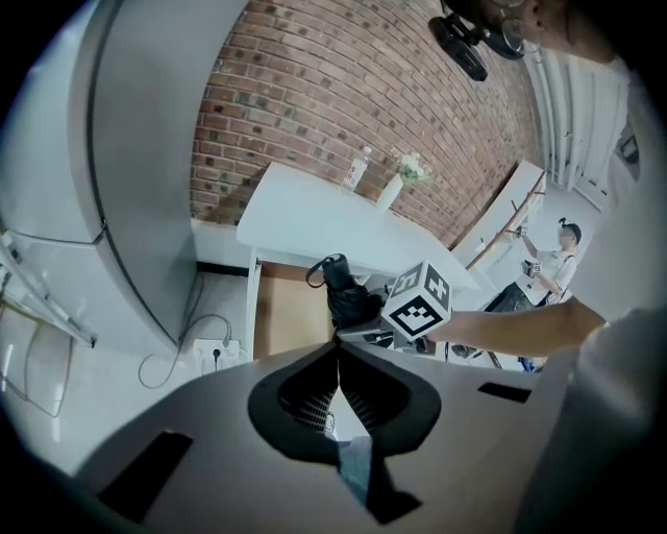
<question>Compare the depth of the spot at pixel [306, 325] and the spot at pixel [437, 288]. Which is farther? Use a full sentence.</question>
<answer>Checking the spot at pixel [306, 325] against the spot at pixel [437, 288], the farther from the camera turns out to be the spot at pixel [306, 325].</answer>
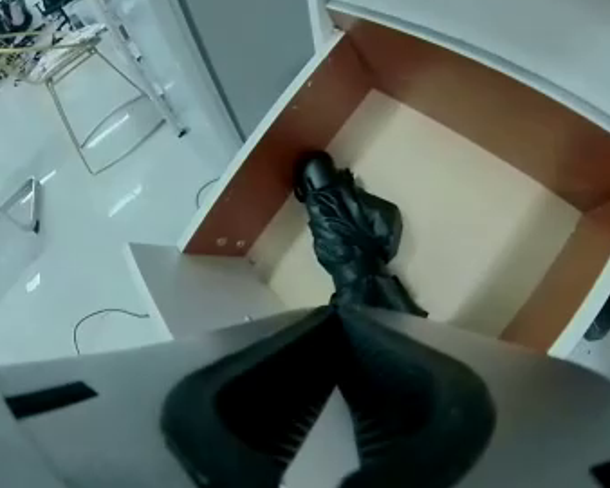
<question>Compare the depth of the spot at pixel [410, 244] and the spot at pixel [235, 58]. Which is farther? Use a full sentence.</question>
<answer>Checking the spot at pixel [410, 244] against the spot at pixel [235, 58], the farther from the camera turns out to be the spot at pixel [235, 58].</answer>
